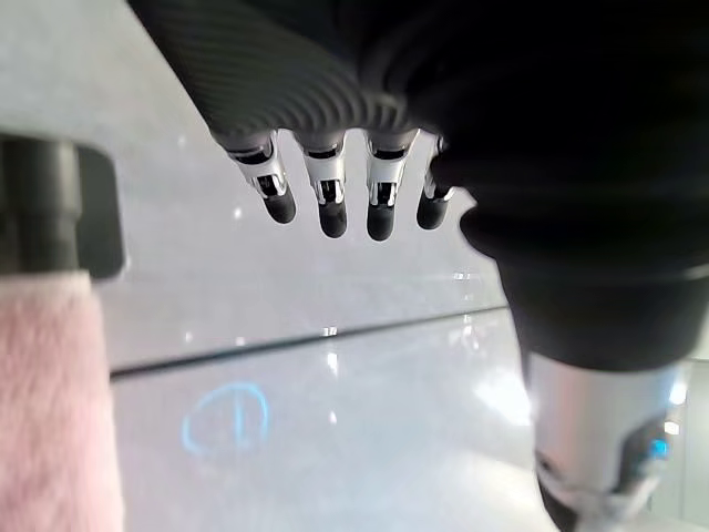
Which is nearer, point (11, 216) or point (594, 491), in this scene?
point (594, 491)

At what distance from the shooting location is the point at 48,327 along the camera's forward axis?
13.0 centimetres

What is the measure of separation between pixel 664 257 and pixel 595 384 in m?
0.026

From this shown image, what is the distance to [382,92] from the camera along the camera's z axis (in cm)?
6.4

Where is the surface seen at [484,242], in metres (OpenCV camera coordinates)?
(0.023, -0.008, 0.065)

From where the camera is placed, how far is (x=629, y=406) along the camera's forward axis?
0.061m

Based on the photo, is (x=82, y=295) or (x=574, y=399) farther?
(x=82, y=295)

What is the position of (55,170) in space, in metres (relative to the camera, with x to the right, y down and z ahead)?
(-0.122, -0.046, 0.137)

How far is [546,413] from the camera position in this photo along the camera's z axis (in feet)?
0.235

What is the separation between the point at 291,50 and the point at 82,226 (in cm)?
14.4

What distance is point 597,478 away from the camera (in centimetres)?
7.0

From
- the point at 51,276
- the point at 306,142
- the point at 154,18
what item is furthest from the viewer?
the point at 51,276

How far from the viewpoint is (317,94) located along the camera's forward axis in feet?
0.225

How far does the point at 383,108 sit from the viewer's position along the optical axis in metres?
0.070

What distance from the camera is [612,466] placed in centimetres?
6.7

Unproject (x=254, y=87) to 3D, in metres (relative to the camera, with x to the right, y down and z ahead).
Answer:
(-0.021, -0.039, 0.068)

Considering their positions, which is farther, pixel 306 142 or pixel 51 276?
pixel 51 276

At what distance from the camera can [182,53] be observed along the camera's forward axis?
60 mm

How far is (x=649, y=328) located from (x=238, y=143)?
99 mm

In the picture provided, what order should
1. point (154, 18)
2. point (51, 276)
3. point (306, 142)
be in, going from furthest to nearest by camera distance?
point (51, 276), point (306, 142), point (154, 18)

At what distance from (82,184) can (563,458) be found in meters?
0.198

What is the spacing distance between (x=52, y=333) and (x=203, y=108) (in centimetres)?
11.3
